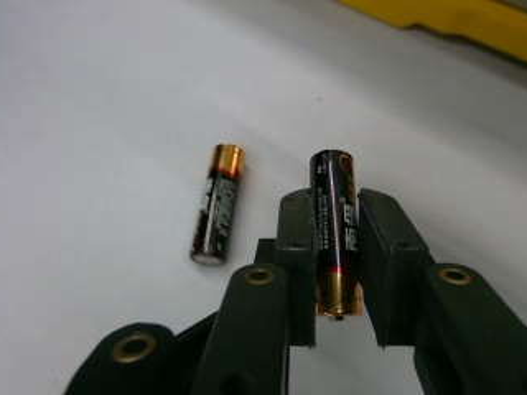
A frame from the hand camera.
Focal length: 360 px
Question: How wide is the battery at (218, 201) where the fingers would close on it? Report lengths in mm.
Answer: 13 millimeters

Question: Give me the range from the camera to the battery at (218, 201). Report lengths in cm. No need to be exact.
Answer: 14 centimeters

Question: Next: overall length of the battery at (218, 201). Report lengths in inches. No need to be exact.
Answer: 2 inches

